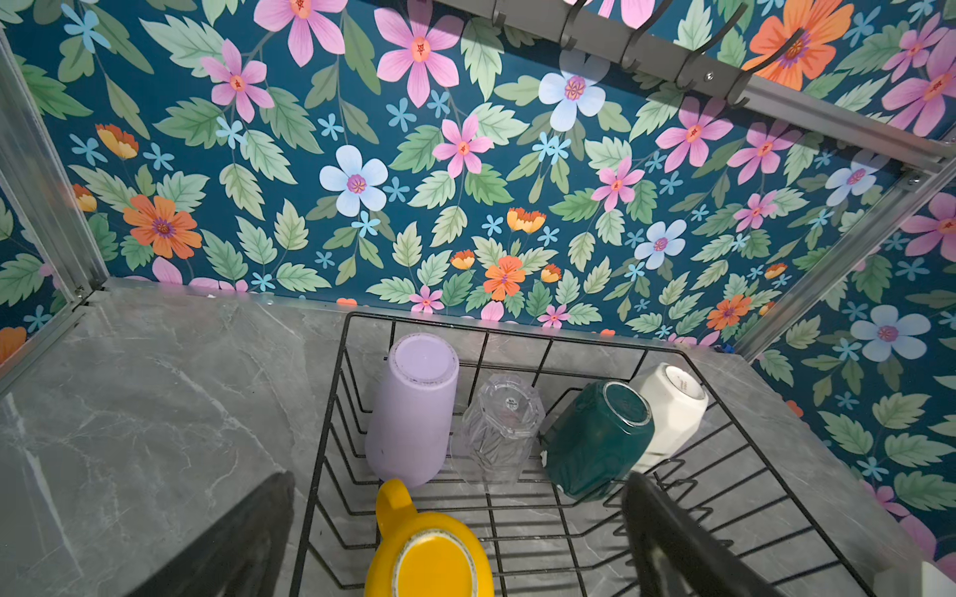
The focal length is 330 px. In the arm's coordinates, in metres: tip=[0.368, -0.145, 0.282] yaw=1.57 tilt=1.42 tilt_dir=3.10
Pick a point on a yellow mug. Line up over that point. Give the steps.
Yellow mug: pixel (429, 558)
Where the gripper would land: below the picture
Gap right in the picture ≈ 0.021 m
Gap up in the picture ≈ 0.035 m
Picture right, in the arm's axes = (cos(yaw), sin(yaw)) = (cos(1.57), sin(1.57)) = (0.001, 1.000)
Picture up, in the arm's axes = (-sin(yaw), cos(yaw)) = (-1.000, 0.001)
Move = gap right · picture right + gap up · picture up = 0.021 · (0.001, 1.000) + 0.035 · (-1.000, 0.001) = (-0.035, 0.021) m
Target = tip + move = (0.368, -0.145) + (-0.035, 0.021) = (0.333, -0.124) m
Distance to move = √((-0.035)² + 0.021²) = 0.041 m
Already lined up (within 0.02 m)? 0.041 ≥ 0.02, so no
